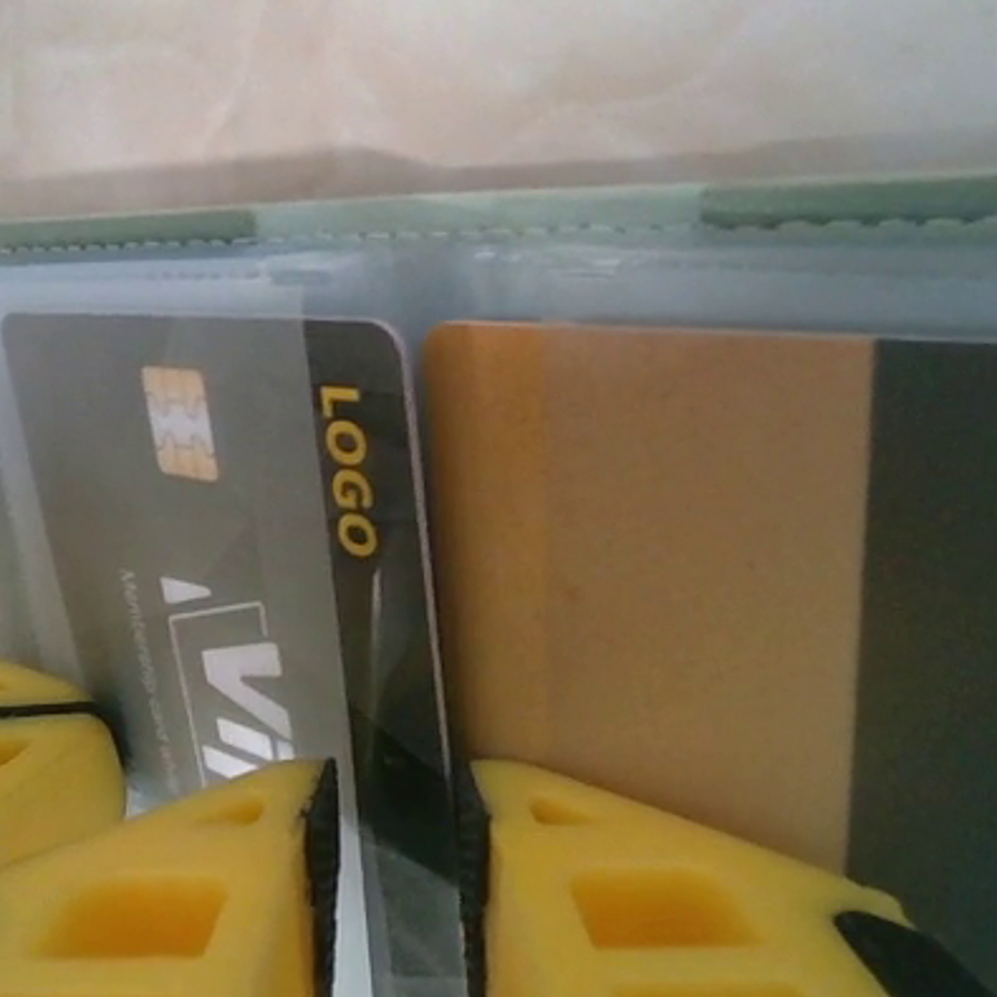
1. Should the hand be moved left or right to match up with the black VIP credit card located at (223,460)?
left
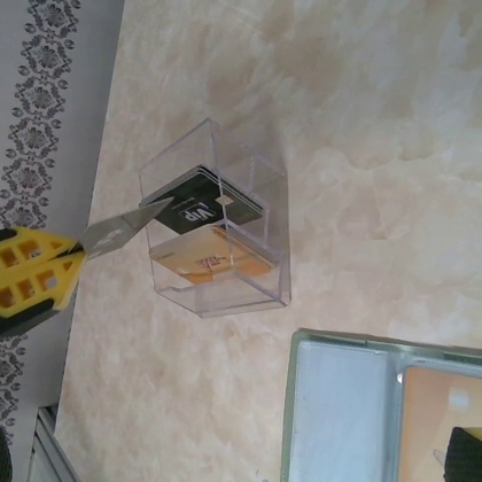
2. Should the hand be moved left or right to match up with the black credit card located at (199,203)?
left
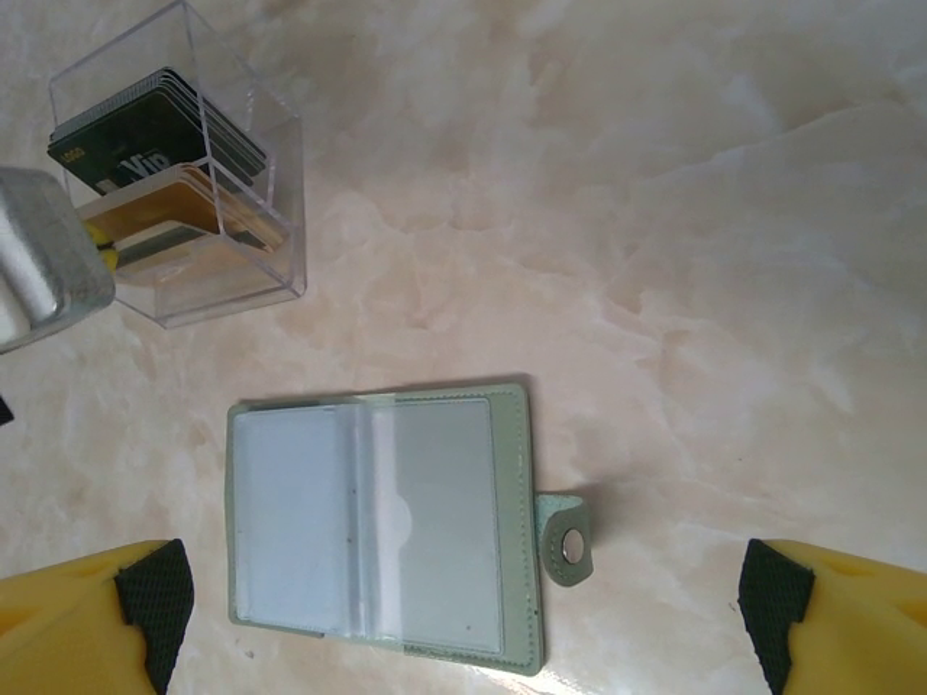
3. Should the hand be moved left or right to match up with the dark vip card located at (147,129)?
left
